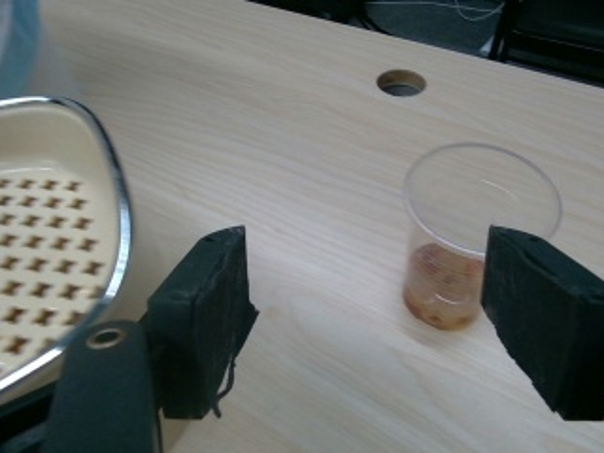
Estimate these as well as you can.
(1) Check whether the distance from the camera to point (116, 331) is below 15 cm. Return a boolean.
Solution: True
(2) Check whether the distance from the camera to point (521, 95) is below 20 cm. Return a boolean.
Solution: False
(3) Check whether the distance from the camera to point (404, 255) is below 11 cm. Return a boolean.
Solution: False
